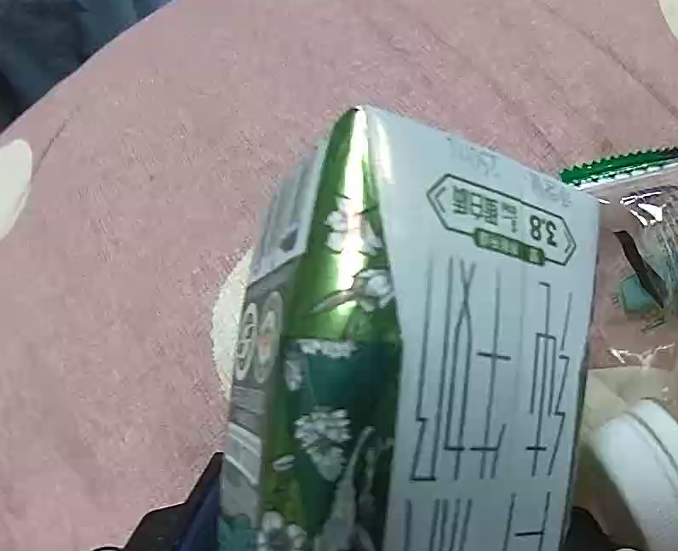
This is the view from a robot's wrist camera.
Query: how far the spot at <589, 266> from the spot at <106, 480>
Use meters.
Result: about 0.132 m
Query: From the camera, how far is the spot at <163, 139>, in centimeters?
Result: about 18.2 cm
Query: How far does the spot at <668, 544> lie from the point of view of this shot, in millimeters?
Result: about 73 mm
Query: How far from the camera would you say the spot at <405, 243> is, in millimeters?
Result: about 62 mm
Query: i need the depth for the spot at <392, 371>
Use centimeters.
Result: about 5.9 cm
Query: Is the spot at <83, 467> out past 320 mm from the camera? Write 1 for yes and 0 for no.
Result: 0
